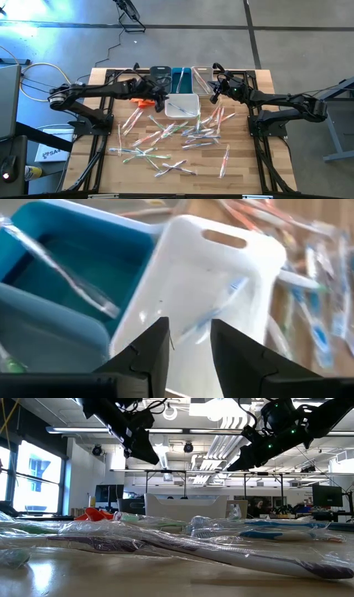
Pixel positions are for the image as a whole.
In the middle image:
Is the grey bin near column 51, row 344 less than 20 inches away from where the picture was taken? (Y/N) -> Y
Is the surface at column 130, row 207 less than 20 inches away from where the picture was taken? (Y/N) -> Y
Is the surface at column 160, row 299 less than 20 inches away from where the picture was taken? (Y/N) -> Y
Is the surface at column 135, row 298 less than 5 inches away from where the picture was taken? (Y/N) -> N
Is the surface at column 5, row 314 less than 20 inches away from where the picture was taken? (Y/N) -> Y
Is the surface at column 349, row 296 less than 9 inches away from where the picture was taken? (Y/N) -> N
